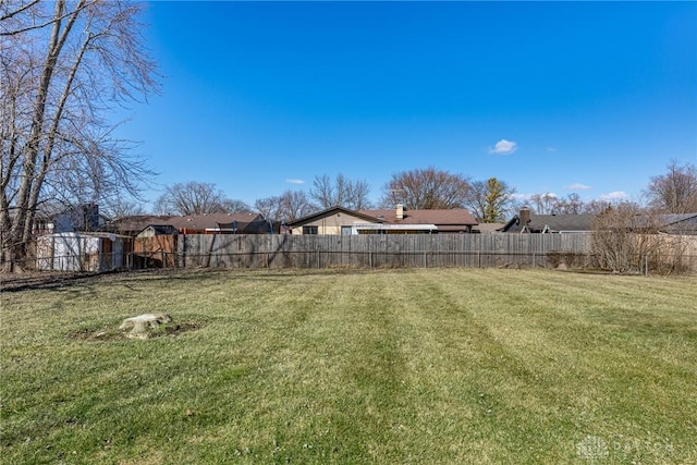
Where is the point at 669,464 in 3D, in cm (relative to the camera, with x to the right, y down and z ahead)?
(208, 150, 241)

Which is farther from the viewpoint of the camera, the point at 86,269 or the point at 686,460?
the point at 86,269

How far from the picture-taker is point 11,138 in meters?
8.61

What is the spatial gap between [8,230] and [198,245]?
7542 millimetres

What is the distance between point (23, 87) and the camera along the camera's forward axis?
868 centimetres

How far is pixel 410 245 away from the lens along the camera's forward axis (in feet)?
58.1

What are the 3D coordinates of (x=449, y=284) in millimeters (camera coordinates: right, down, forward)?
(2958, 1535, 10906)

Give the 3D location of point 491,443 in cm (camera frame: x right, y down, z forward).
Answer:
(102, 150, 263)

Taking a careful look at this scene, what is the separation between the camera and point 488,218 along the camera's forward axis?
1924 inches

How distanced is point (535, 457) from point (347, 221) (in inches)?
960

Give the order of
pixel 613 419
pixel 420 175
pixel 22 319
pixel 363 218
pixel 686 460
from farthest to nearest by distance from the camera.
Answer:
1. pixel 420 175
2. pixel 363 218
3. pixel 22 319
4. pixel 613 419
5. pixel 686 460

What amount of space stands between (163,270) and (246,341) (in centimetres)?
1227

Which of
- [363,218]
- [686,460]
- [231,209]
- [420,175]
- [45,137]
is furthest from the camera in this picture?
[231,209]

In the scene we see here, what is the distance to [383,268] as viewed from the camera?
1725 centimetres

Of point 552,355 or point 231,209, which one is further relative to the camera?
point 231,209

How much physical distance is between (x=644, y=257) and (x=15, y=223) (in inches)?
846

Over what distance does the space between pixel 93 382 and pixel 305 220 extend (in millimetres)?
23453

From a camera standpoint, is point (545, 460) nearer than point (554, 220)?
Yes

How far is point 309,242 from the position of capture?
17688 mm

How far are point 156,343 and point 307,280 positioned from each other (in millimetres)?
7472

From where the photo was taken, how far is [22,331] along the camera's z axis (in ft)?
17.7

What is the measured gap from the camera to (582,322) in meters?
6.03

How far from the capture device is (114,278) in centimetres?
1260
